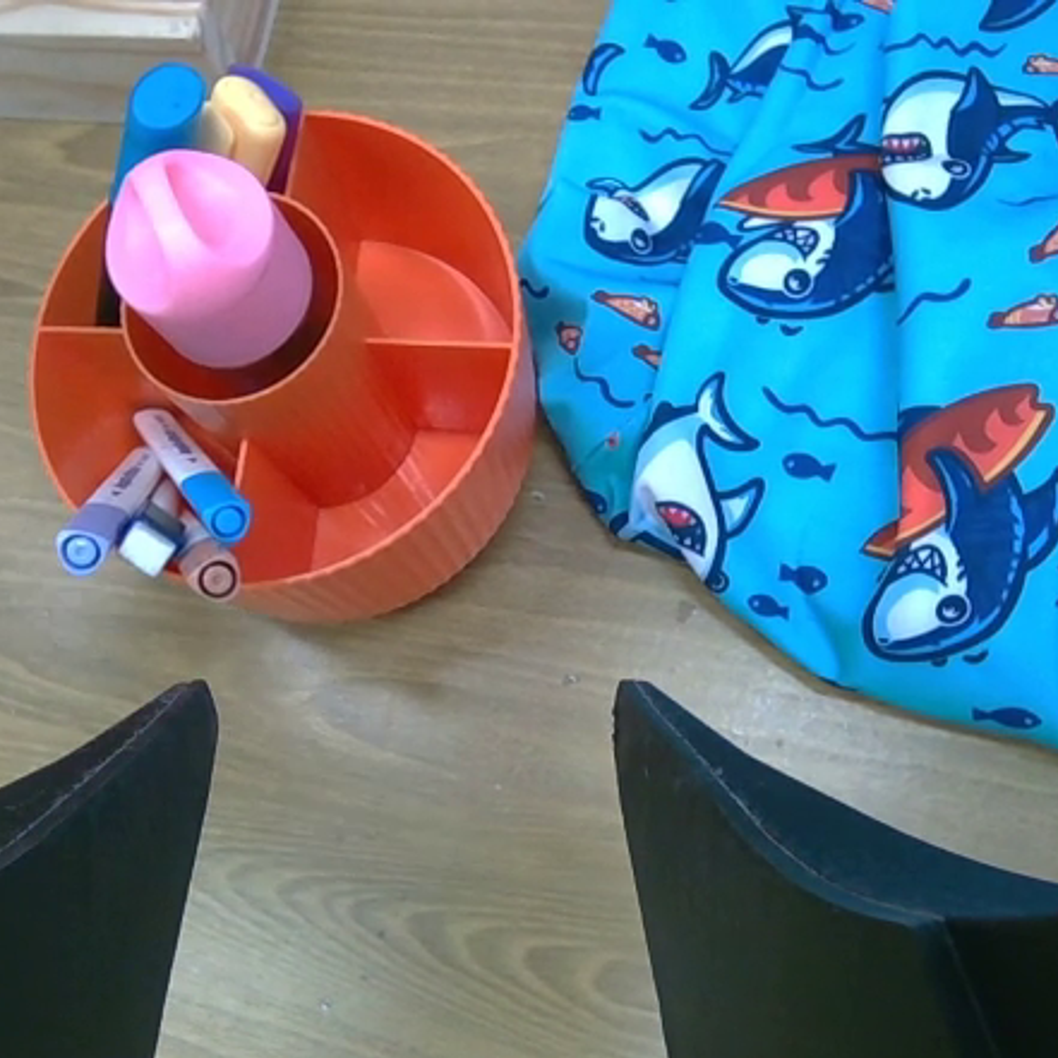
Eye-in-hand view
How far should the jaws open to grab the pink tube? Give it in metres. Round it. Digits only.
0.05

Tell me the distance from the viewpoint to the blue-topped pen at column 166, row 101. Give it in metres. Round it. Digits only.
0.23

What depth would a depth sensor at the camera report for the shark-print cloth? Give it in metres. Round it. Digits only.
0.30

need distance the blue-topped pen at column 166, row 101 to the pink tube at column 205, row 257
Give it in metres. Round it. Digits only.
0.05

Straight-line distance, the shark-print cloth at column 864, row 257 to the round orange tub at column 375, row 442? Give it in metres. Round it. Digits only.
0.17

